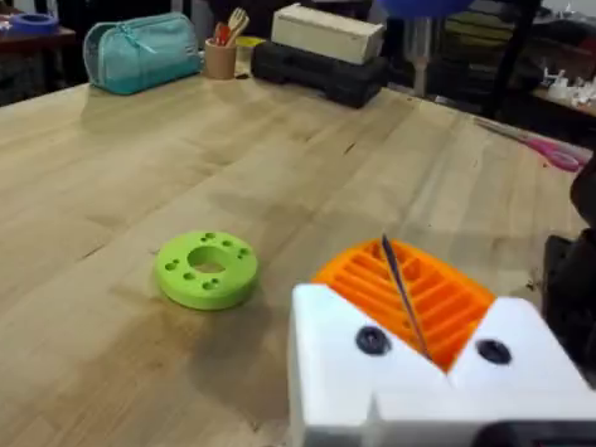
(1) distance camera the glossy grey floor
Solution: I can't find the glossy grey floor in this picture.
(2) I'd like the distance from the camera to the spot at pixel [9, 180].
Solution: That's 0.480 meters.
